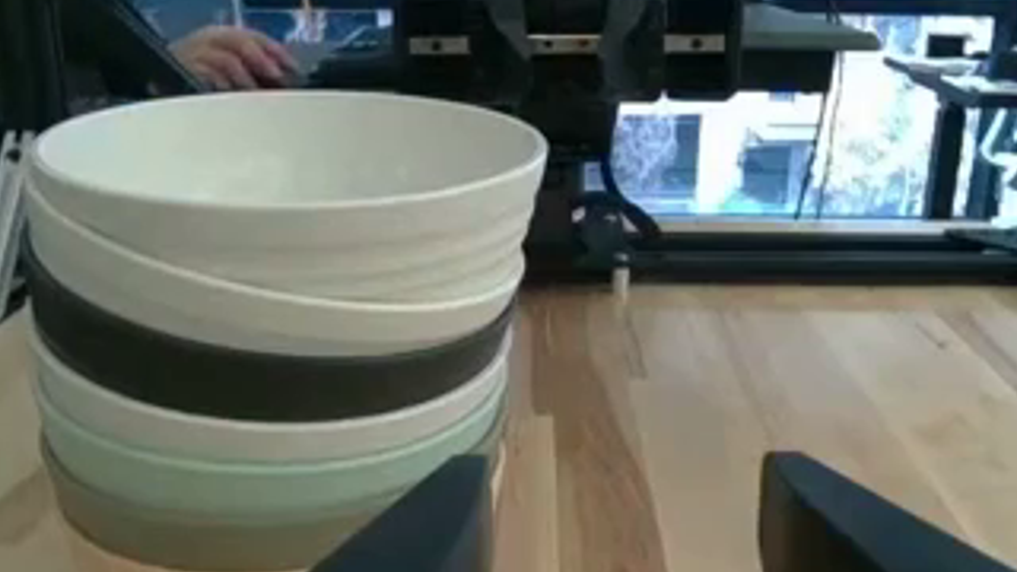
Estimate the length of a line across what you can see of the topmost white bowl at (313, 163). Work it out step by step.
Real span ≈ 12.8 cm
Opposite edges: (42, 190), (535, 190)
Span in pixels = 535 - 42 = 493 px
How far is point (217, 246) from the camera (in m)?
0.249
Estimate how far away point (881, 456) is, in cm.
52.5
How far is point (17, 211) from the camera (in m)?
0.706
